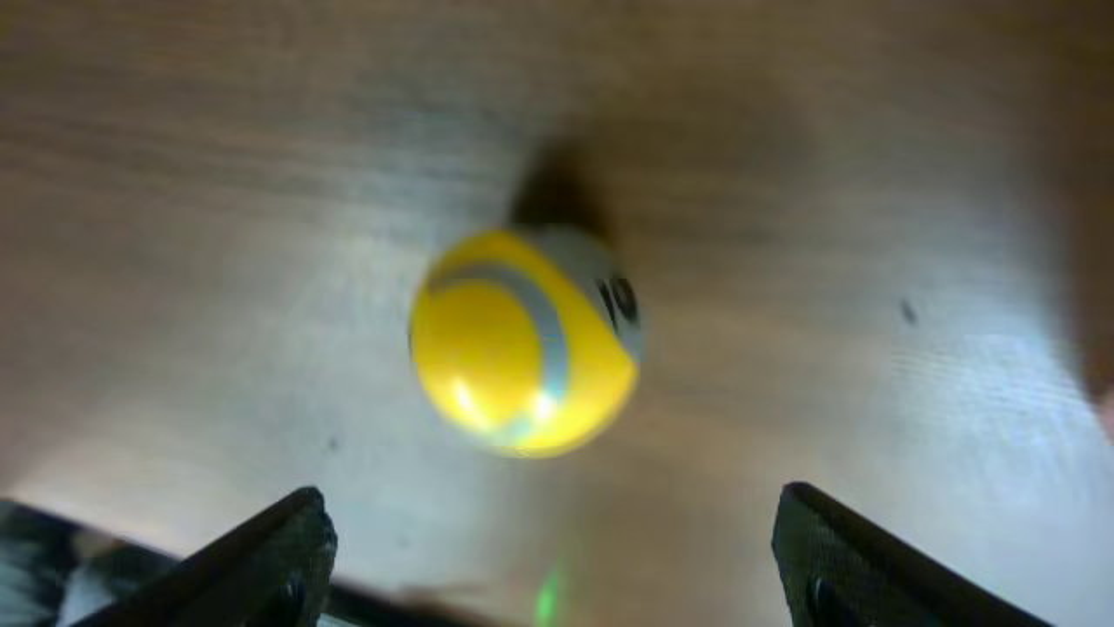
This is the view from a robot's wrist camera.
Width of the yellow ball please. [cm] about 5.4 centimetres
